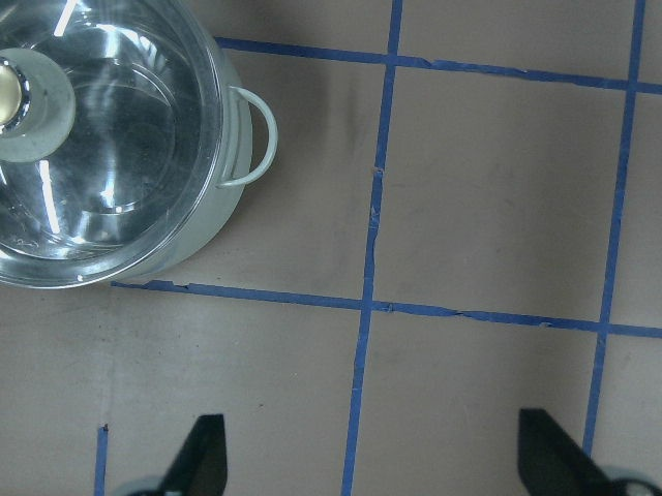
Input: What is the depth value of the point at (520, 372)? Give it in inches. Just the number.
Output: 18.7
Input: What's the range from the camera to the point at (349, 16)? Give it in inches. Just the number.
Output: 17.9
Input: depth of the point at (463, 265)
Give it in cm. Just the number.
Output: 46.9
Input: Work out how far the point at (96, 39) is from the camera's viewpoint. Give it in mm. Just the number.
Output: 377
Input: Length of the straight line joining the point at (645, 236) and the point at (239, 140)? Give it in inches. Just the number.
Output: 15.7
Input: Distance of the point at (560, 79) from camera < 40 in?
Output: yes
